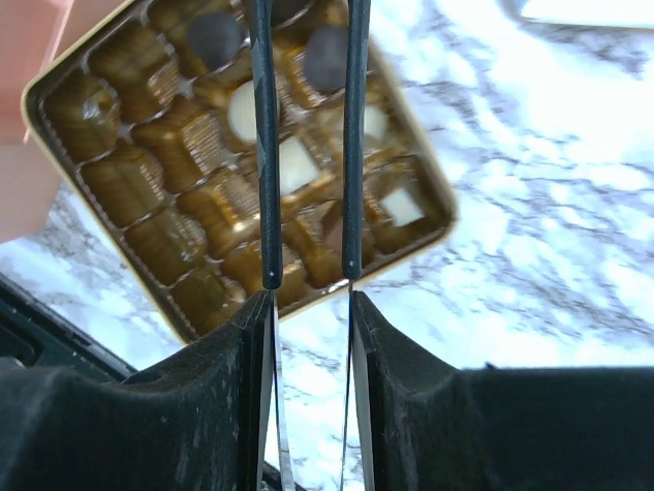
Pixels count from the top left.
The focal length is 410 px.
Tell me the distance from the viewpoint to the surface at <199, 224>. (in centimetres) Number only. 23.4
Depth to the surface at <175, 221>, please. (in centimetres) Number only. 27.1
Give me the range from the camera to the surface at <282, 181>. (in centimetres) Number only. 23.8
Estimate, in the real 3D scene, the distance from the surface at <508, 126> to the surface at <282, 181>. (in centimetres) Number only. 13.9
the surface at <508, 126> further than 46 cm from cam No.
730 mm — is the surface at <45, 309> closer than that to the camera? Yes.
